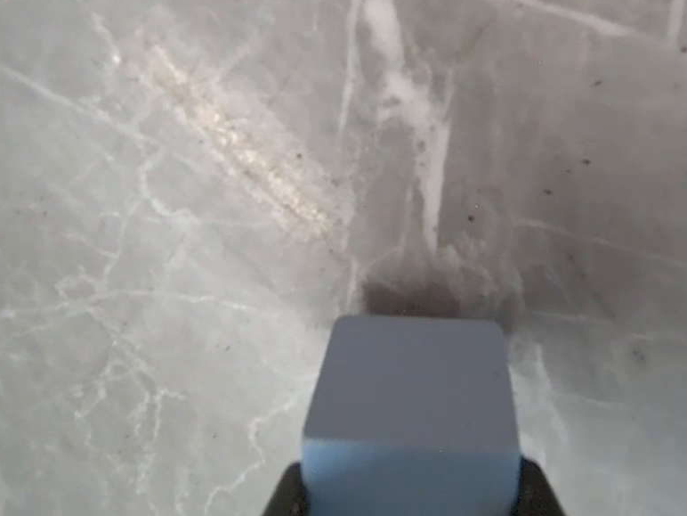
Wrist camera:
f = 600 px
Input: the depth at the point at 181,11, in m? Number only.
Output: 0.101
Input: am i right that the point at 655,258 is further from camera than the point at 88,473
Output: Nope
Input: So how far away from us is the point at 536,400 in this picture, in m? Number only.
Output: 0.121
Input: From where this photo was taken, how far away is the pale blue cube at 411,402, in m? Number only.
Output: 0.091
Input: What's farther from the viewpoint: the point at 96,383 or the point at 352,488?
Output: point at 96,383
